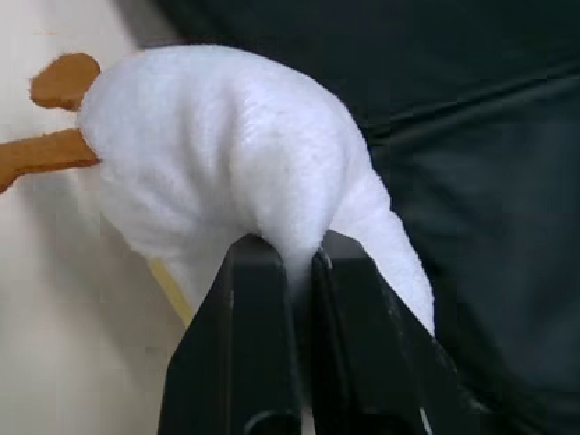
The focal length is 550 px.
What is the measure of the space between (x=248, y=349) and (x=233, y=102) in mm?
48

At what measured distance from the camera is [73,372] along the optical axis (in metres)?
0.139

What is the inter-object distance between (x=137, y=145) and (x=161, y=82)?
13 millimetres

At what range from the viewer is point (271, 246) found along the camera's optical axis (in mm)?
85

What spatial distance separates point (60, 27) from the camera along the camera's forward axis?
229 mm

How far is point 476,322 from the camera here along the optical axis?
5.47 inches

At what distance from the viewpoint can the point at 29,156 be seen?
112mm

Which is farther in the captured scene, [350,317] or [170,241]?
[170,241]

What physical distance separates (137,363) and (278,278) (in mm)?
85

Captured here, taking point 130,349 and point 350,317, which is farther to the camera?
point 130,349

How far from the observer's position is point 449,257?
148 mm

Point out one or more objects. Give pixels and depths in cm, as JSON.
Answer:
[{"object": "white soft toy", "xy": [236, 162], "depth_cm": 9.0}]

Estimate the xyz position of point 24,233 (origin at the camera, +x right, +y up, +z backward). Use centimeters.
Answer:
(-8.1, -0.5, -16.1)

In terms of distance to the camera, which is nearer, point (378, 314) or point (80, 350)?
point (378, 314)

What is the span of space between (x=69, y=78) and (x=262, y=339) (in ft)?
0.324

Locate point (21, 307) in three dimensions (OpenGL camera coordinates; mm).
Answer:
(-74, -25, -146)

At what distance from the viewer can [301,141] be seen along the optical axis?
9.1 centimetres

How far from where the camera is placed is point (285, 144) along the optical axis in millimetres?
90
